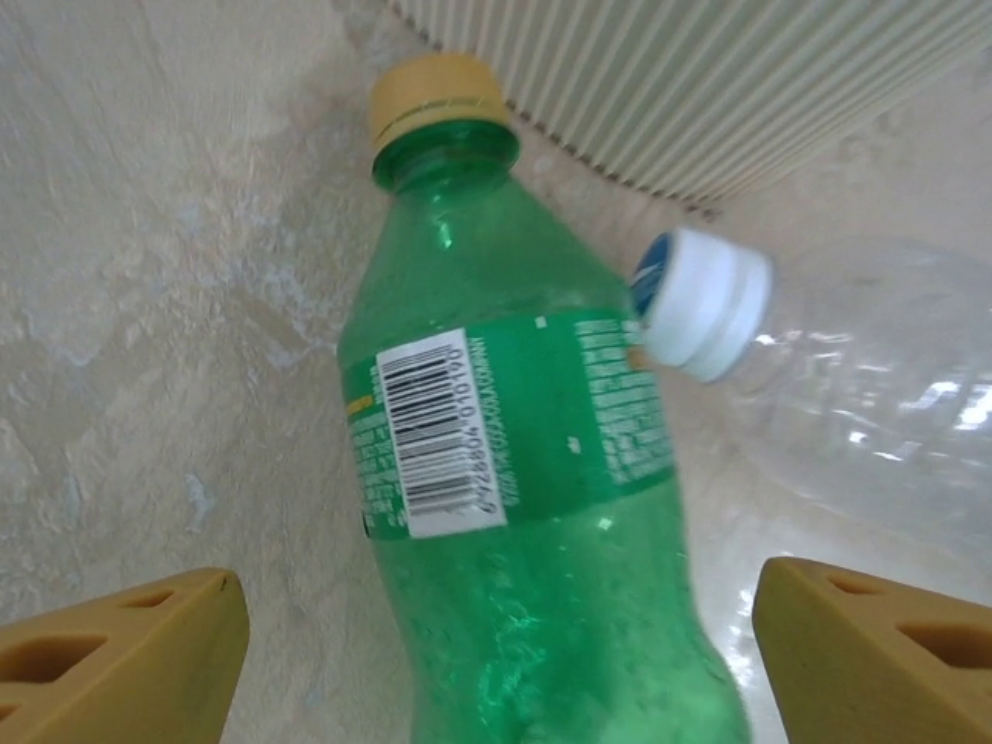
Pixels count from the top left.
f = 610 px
- If this image were shown on a transparent display and viewed from its back, is the bottle at x=521, y=504 to the right or left of the white cap at x=701, y=287?
[A] left
[B] right
- [B] right
- To separate the white cap at x=701, y=287 from the gripper, is it good advice to move the white cap at x=701, y=287 toward the camera image's right?
[A] yes
[B] no
- [A] yes
